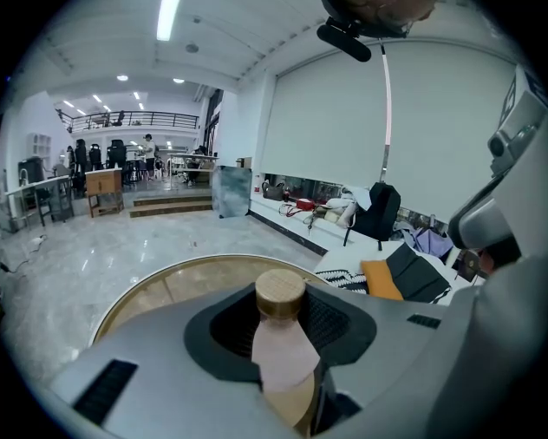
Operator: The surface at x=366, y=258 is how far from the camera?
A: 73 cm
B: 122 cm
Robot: A
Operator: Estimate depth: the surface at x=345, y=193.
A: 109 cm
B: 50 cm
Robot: A
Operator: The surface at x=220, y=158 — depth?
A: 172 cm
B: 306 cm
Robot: B
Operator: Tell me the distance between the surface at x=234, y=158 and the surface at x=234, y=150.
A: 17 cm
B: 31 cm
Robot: A
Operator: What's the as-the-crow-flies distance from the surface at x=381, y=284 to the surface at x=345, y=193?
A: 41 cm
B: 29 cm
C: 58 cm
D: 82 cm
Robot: D
